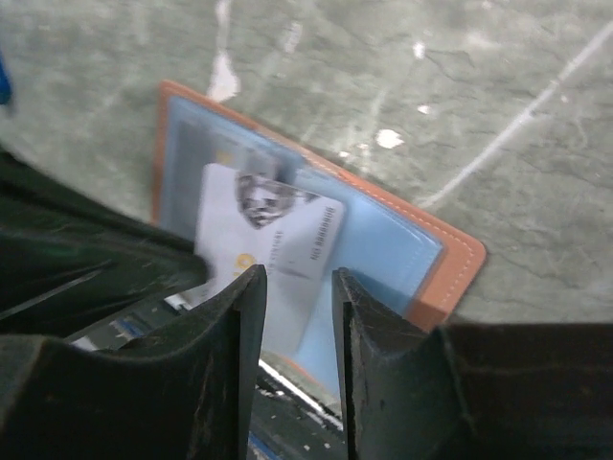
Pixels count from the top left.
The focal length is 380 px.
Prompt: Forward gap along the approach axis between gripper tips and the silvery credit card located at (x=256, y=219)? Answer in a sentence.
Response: The along-axis distance from the fingertips to the silvery credit card located at (x=256, y=219) works out to 1.6 cm.

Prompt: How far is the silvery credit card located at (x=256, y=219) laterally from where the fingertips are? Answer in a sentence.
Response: Taken left-right from the claw, the silvery credit card located at (x=256, y=219) is located 2.0 cm left.

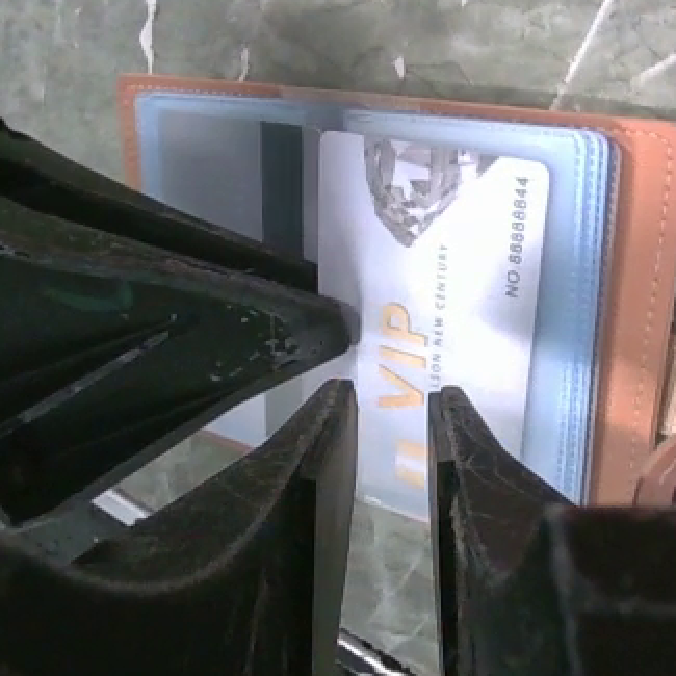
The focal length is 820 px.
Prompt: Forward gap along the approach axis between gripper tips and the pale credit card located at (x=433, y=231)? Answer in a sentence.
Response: The along-axis distance from the fingertips to the pale credit card works out to 4.2 cm.

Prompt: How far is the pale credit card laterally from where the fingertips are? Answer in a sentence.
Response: Taken left-right from the claw, the pale credit card is located 0.5 cm right.

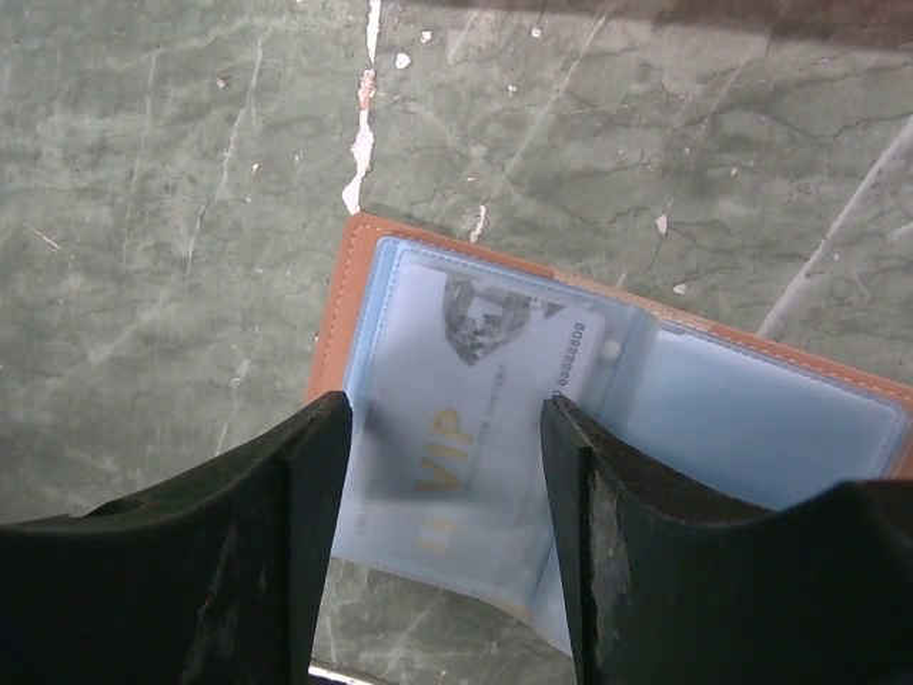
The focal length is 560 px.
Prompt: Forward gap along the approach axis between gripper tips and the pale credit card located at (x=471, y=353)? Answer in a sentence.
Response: The along-axis distance from the fingertips to the pale credit card works out to 1.2 cm.

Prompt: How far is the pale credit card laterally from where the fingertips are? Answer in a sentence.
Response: Taken left-right from the claw, the pale credit card is located 0.4 cm right.

